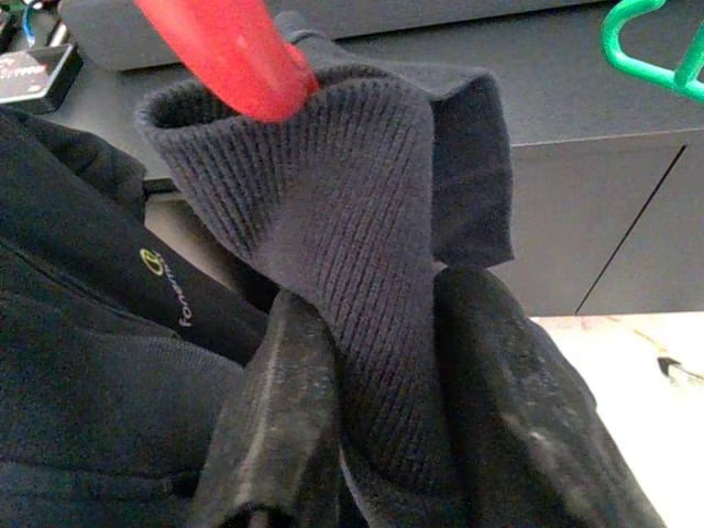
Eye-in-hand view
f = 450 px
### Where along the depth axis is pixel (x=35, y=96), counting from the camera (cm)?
I'd estimate 47.2 cm.

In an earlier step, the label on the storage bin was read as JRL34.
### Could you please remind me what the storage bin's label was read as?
It was read as JRL34.

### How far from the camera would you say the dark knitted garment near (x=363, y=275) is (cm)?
Maybe 6.5 cm.

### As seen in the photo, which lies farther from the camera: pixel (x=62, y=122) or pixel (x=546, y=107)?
Farther: pixel (x=62, y=122)

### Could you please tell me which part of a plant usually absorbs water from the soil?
The roots usually absorb water from the soil.

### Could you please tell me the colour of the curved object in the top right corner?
The curved object in the top right corner is green.

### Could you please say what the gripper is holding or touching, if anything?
The gripper is holding a dark ribbed knit fabric item between its black fingers.

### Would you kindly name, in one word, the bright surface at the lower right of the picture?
Floor

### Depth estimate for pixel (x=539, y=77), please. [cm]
Looks like 37.9 cm.

